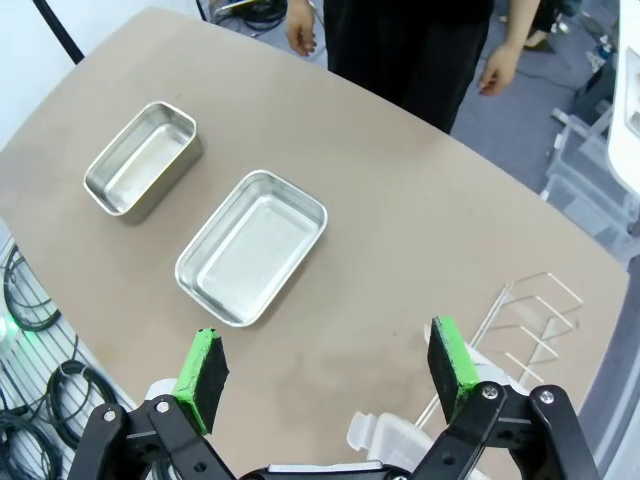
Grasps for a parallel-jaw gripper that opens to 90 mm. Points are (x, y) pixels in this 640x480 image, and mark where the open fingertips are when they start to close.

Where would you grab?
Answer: [[217, 200], [247, 218]]

